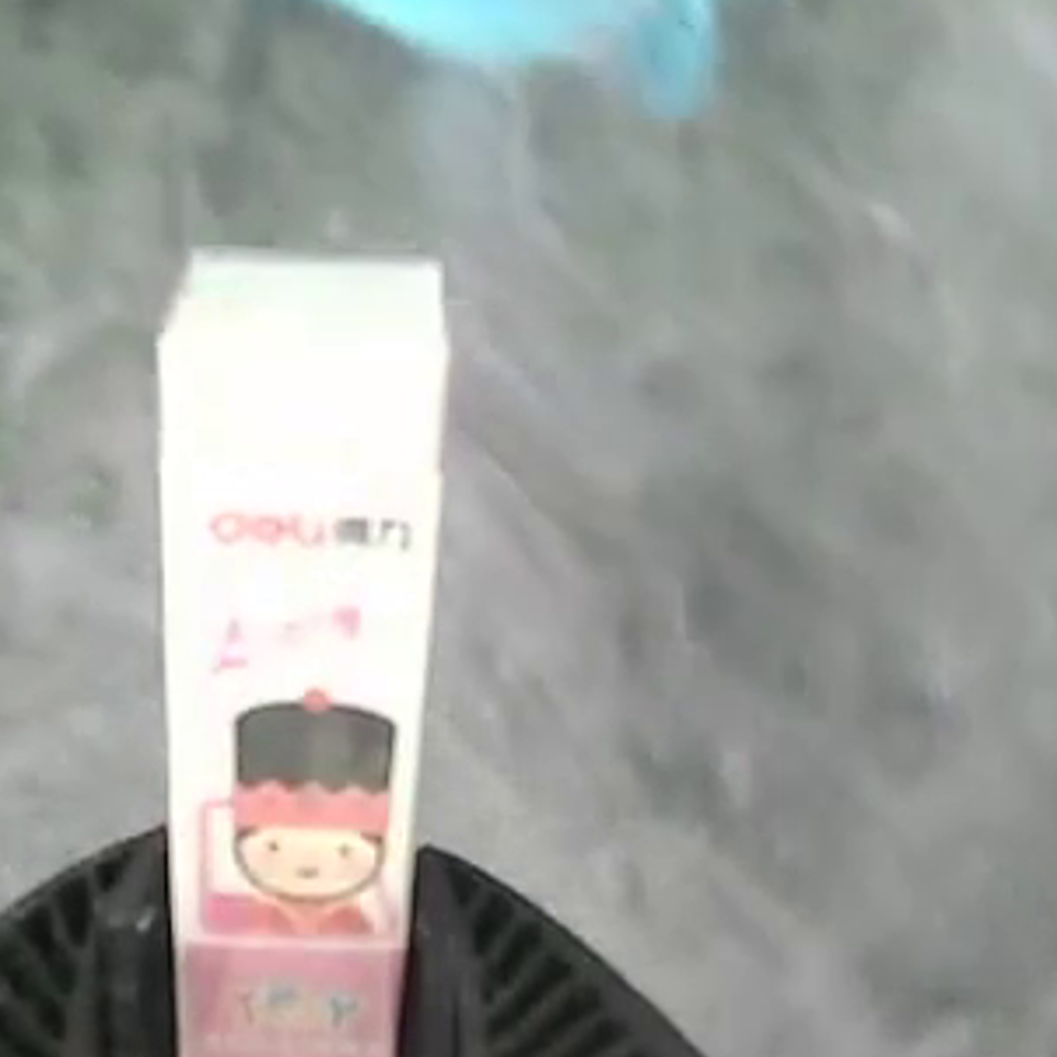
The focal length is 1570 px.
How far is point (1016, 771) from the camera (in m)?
0.246
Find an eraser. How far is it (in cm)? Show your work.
Pixel: (299, 575)
Edge pixels: (166, 687), (421, 687)
Apparent size = 421 - 166 = 255 px
Real size ~ 1.8 cm
Depth = focal length * real size / apparent size = 1570 * 1.8 / 255 = 11.1 cm
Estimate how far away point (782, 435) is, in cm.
23.6
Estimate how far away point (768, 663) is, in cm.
24.1
